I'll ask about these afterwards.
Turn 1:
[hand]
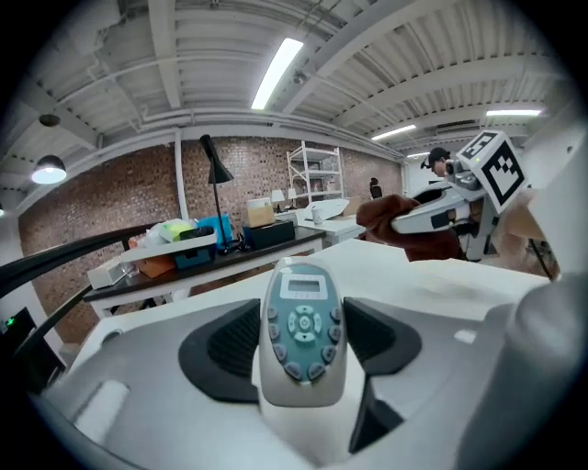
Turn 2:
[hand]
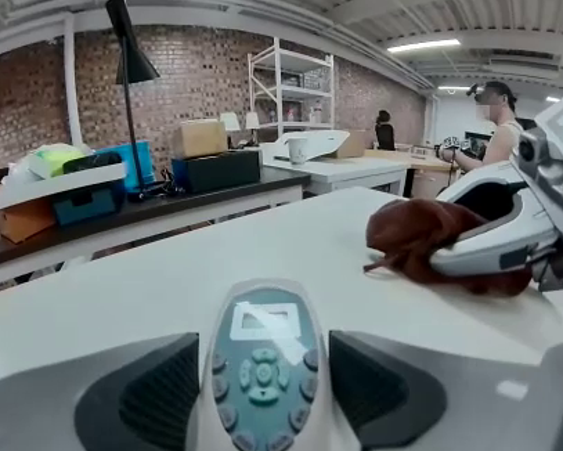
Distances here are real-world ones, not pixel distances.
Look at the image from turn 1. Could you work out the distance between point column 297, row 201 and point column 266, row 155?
1.16 m.
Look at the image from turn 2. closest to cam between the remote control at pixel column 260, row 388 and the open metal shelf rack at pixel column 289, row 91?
The remote control.
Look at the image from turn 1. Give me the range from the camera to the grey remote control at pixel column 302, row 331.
0.07 m.
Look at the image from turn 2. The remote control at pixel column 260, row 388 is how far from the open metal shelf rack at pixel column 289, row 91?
2.83 m.
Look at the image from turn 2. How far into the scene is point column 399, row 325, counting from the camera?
0.12 m.
